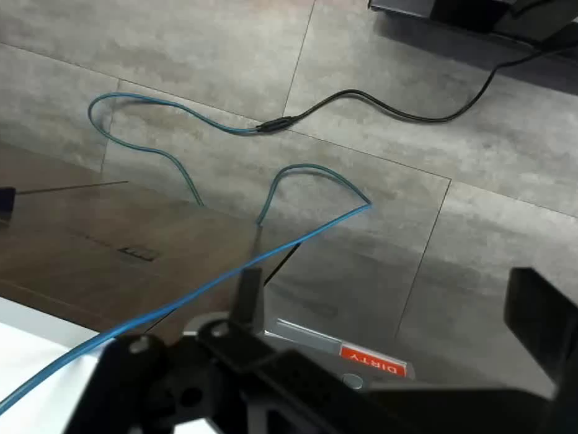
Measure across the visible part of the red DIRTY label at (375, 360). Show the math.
Actual size ≈ 7.8 cm
Opposite edges: (340, 349), (405, 370)
Apparent size = sqrt((405 - 340)^2 + (370 - 349)^2) = 68 px
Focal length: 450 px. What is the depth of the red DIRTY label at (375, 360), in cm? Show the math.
Depth = focal length * actual size / apparent size = 450 * 7.8 / 68 = 51.6 cm
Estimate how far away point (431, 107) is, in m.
1.122
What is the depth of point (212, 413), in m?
0.115
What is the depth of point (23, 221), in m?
0.675
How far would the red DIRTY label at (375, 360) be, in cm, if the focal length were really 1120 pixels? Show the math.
Depth = focal length * actual size / apparent size = 1120 * 7.8 / 68 = 128.5 cm
